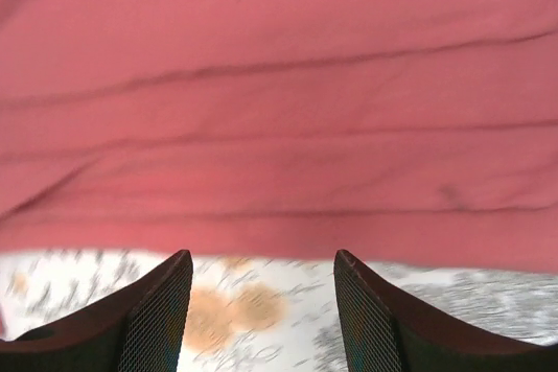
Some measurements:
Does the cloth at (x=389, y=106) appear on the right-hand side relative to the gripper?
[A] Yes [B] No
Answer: A
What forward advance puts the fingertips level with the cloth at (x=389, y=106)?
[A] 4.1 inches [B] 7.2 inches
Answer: A
